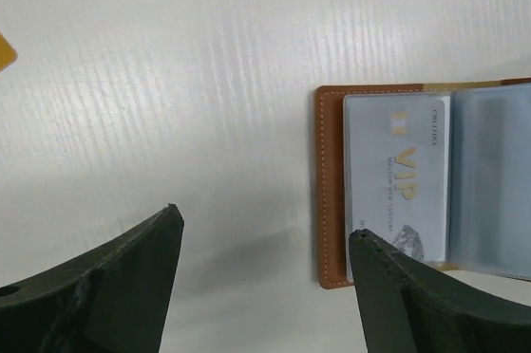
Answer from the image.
If you crop this photo a little at a time from the bottom edge, which of the pale blue credit card near (395, 132) or the wallet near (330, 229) gets cut off first?
Answer: the wallet
If the gripper swept sideways toward the pale blue credit card near (395, 132), which of its sides, left or right, would the gripper reach first, as seen from the camera?
Answer: left
To push the pale blue credit card near (395, 132) aside, should the gripper travel along the left or right part of the frame?
Answer: right
